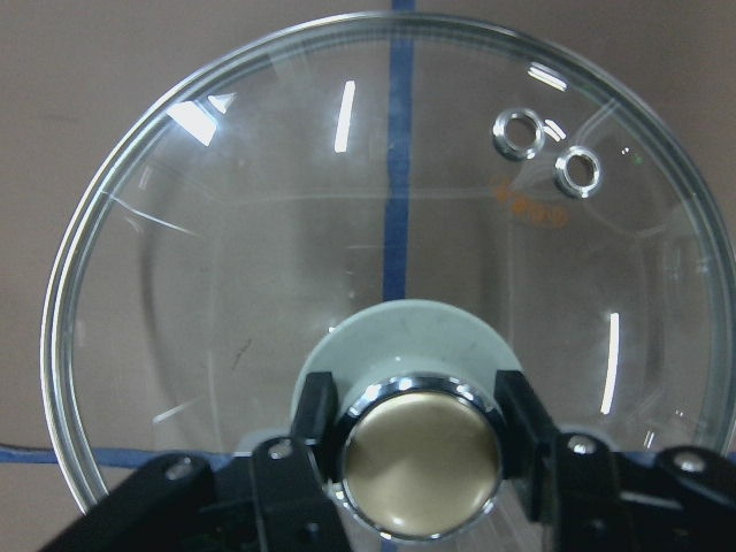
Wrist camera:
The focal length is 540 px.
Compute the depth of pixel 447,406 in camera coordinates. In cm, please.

approximately 13.3 cm

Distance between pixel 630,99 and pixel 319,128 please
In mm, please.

approximately 126 mm

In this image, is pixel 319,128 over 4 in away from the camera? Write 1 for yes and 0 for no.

1

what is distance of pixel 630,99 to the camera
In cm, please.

approximately 20.8 cm

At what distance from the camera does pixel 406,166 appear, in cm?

approximately 23.8 cm

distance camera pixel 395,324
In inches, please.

approximately 6.3 in

